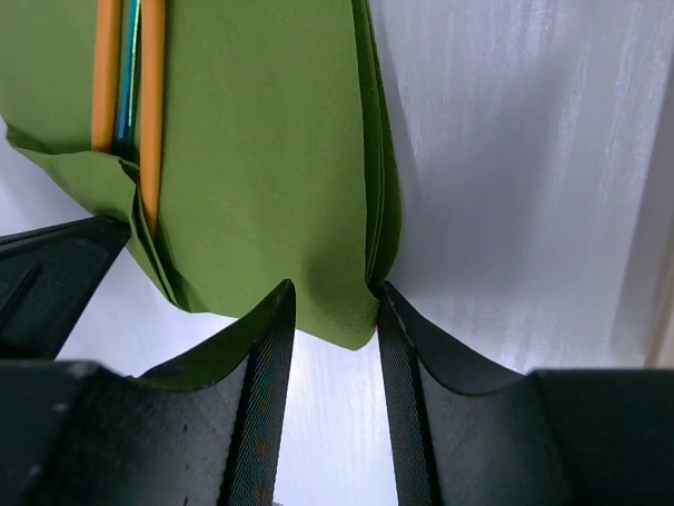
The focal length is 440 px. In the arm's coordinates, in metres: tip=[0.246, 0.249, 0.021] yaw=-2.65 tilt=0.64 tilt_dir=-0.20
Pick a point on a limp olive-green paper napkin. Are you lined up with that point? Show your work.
Limp olive-green paper napkin: pixel (279, 175)
Going straight down, the gripper lands at: (342, 286)
Offset right in the picture: about -0.024 m
Offset up in the picture: about 0.036 m
Picture right, in the arm's axes = (cos(yaw), sin(yaw)) = (cos(-2.65), sin(-2.65)) = (-0.882, -0.472)
Picture up, in the arm's axes = (-sin(yaw), cos(yaw)) = (0.472, -0.882)
Move = offset right * picture right + offset up * picture up = -0.024 * (-0.882, -0.472) + 0.036 * (0.472, -0.882) = (0.038, -0.020) m
Target = tip + move = (0.246, 0.249) + (0.038, -0.020) = (0.284, 0.229) m
Length of the move = sqrt(0.038^2 + (-0.020)^2) = 0.043 m
Lined up (within 0.02 m)? 0.043 >= 0.02, so no
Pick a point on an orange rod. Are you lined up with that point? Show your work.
Orange rod: pixel (111, 50)
Going straight down, the gripper lands at: (342, 286)
Offset right in the picture: about -0.088 m
Offset up in the picture: about 0.074 m
Picture right, in the arm's axes = (cos(yaw), sin(yaw)) = (cos(-2.65), sin(-2.65)) = (-0.882, -0.472)
Picture up, in the arm's axes = (-sin(yaw), cos(yaw)) = (0.472, -0.882)
Move = offset right * picture right + offset up * picture up = -0.088 * (-0.882, -0.472) + 0.074 * (0.472, -0.882) = (0.113, -0.024) m
Target = tip + move = (0.246, 0.249) + (0.113, -0.024) = (0.359, 0.225) m
Length of the move = sqrt(0.113^2 + (-0.024)^2) = 0.116 m
Lined up (within 0.02 m)? 0.116 >= 0.02, so no
